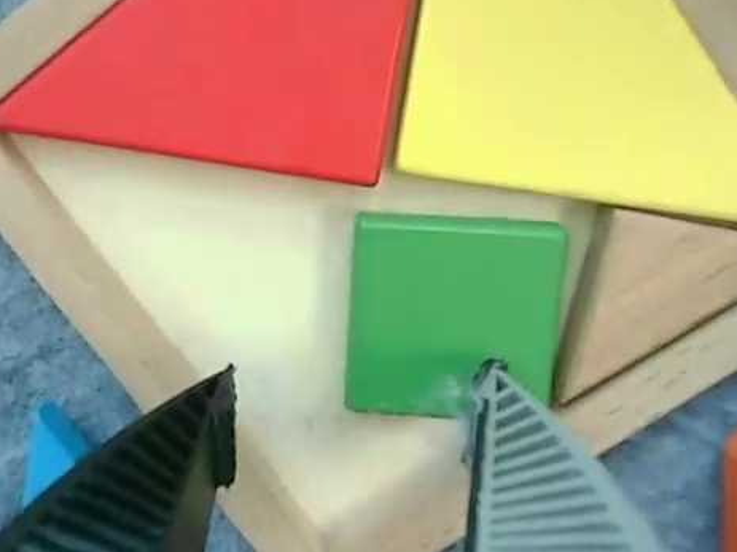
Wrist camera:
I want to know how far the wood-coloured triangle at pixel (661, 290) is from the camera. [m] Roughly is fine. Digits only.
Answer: 0.12
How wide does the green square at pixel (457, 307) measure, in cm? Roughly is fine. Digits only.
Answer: 3
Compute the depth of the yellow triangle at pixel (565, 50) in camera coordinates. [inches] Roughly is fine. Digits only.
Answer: 4
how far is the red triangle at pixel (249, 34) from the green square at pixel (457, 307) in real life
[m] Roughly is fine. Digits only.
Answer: 0.06
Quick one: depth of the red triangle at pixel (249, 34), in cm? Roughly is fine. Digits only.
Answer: 11
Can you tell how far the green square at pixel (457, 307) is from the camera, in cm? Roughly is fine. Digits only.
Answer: 12
